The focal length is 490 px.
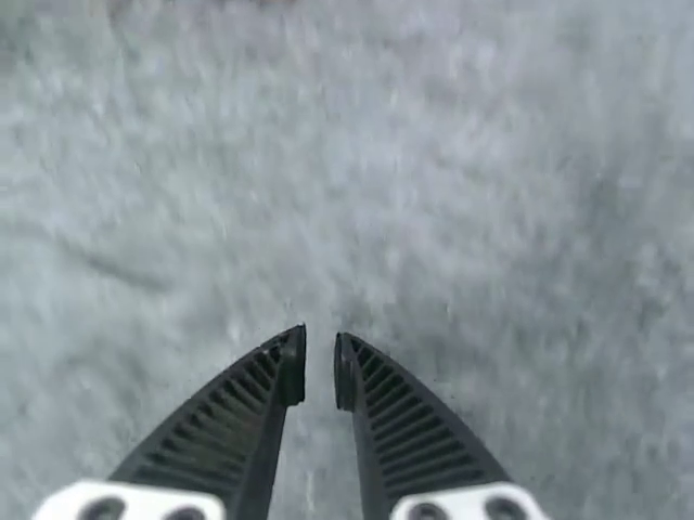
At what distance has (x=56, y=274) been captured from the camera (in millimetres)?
149

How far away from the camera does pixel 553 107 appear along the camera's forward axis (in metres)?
0.160

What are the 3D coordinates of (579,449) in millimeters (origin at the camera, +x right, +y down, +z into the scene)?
(63, 53, 138)

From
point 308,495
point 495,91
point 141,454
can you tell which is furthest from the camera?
point 495,91

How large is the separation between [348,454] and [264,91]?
0.381ft

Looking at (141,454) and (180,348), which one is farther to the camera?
(180,348)

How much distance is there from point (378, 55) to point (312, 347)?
0.322 ft

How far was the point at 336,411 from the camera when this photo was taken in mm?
141

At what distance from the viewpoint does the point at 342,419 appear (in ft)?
0.460

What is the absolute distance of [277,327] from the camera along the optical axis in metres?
0.145

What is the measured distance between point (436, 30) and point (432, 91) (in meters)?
0.022

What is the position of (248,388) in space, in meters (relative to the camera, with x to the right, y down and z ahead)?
(-0.024, 0.028, 0.109)

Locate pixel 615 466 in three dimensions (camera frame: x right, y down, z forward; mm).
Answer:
(72, 58, 137)

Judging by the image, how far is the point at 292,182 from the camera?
0.154m

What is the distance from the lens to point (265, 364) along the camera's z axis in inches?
4.62

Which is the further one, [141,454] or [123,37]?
[123,37]

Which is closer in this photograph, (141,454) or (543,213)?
(141,454)

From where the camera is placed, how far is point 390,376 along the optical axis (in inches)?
4.36

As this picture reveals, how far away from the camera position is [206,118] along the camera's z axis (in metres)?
0.159

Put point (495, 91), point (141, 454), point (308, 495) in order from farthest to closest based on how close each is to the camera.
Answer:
point (495, 91) > point (308, 495) > point (141, 454)

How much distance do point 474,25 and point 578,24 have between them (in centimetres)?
3.5

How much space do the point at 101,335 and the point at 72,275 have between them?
21 mm

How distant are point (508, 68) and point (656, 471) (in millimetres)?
130
